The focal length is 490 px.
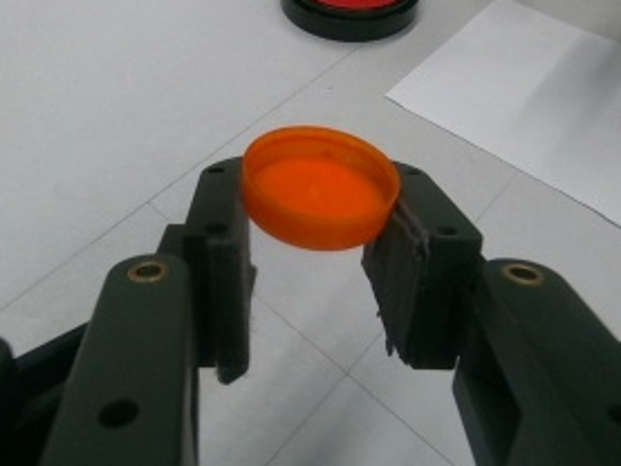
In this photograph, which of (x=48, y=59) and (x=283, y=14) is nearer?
(x=48, y=59)

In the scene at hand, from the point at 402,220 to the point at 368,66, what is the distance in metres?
0.151

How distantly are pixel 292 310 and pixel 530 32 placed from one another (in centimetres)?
18.8

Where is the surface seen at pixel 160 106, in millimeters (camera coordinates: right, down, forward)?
(-63, -53, 199)

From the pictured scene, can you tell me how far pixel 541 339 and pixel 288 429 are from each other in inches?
3.31

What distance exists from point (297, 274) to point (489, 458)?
3.70 inches

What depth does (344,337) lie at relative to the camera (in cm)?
14.8

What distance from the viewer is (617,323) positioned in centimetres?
15.8

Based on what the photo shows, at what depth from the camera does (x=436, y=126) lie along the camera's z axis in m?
0.203

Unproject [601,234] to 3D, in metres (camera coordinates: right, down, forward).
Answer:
(0.102, 0.001, 0.177)

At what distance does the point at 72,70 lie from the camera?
0.208 metres

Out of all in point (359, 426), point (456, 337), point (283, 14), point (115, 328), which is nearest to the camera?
point (115, 328)

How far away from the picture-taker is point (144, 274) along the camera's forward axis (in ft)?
0.253

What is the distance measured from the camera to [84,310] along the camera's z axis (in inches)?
5.71

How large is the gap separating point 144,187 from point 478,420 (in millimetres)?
139

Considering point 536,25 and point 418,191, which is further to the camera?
point 536,25

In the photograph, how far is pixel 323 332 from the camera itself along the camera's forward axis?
0.485 feet

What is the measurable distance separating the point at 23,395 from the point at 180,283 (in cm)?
2.6

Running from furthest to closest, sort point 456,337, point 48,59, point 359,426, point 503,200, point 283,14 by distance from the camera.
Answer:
point 283,14 → point 48,59 → point 503,200 → point 359,426 → point 456,337

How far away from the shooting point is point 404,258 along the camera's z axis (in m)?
0.089

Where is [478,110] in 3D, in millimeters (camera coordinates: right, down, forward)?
(70, -51, 210)

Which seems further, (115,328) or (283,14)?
(283,14)

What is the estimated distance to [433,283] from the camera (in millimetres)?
84
